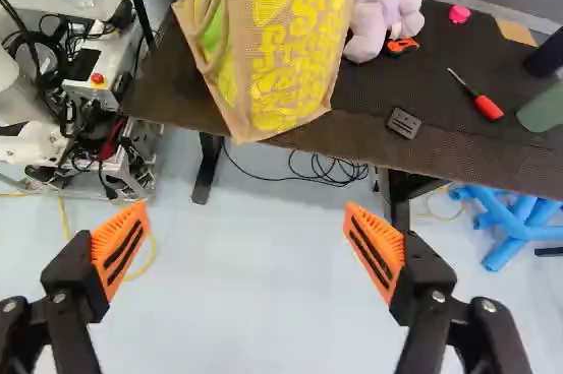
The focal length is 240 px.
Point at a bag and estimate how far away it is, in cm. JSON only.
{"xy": [292, 37], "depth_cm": 29.2}
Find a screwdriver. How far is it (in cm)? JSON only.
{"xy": [487, 105], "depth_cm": 52.5}
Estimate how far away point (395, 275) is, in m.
0.12
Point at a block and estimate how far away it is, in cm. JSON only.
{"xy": [404, 122], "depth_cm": 50.0}
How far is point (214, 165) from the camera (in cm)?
106.9
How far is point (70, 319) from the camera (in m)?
0.10
